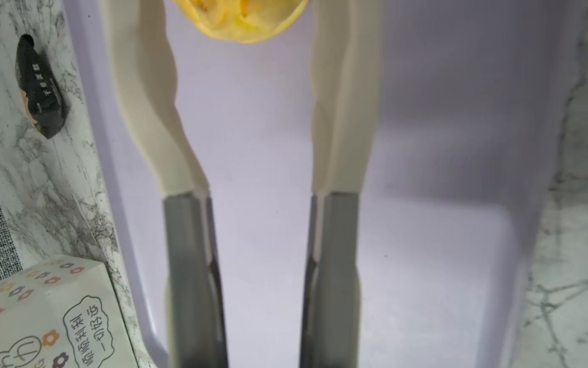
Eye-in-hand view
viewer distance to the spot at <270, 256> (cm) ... 16.4
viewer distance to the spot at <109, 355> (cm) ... 29.2
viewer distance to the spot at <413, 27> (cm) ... 10.6
